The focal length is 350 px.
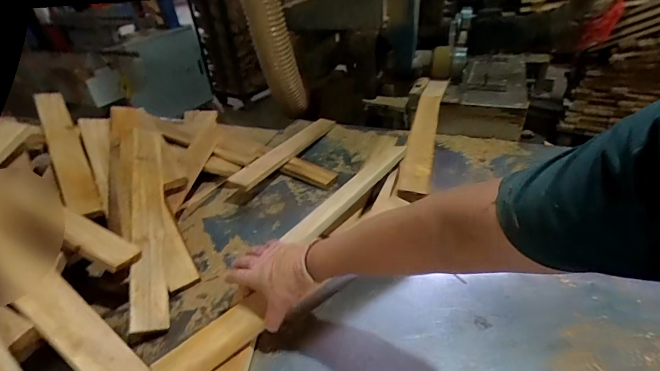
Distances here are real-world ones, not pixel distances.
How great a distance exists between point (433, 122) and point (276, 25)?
620 mm

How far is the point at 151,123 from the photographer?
3.579ft

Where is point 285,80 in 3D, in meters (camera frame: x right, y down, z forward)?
(-0.170, -0.403, 1.331)

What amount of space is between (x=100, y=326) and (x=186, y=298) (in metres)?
0.163

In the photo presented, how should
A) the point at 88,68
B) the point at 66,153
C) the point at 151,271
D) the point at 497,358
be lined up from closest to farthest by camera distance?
the point at 497,358 < the point at 151,271 < the point at 66,153 < the point at 88,68

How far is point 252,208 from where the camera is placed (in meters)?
0.917

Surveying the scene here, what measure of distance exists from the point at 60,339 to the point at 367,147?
93.5 cm

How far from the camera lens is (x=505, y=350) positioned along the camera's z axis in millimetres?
540

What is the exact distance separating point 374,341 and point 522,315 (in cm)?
25.9

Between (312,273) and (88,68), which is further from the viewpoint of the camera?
(88,68)

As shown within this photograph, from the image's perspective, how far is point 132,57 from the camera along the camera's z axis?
2253 mm

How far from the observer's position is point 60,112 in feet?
3.000

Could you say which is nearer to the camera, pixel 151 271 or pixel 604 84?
pixel 151 271

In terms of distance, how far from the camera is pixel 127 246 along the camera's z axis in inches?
25.36

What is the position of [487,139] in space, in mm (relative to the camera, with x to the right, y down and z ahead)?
(518, -152, 1133)

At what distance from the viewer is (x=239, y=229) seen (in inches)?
32.98

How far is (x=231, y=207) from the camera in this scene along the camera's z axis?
0.940m

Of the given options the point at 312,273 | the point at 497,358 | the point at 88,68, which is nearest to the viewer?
the point at 312,273

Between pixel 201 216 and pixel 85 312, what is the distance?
397 mm

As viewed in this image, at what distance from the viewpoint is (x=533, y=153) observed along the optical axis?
105.6 centimetres

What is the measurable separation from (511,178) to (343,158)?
2.695ft

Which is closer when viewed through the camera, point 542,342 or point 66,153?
point 542,342

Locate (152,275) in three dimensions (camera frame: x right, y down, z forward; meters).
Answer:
(-0.336, 0.170, 0.655)
